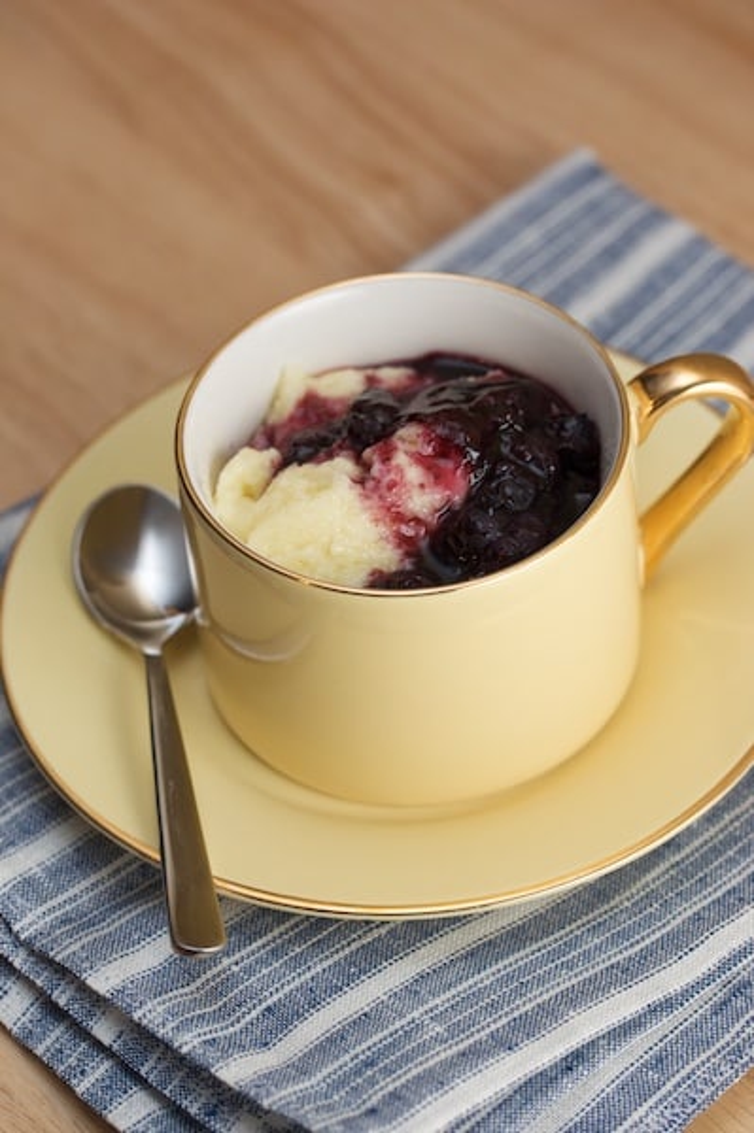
distance from the blueberry sauce at pixel <465, 452> to the metal spoon at pixel <148, 618> is roughly 3.2 inches
The metal spoon appears at a camera distance of 19.8 inches.
Looking through the camera, the blueberry sauce is about 18.2 inches away.
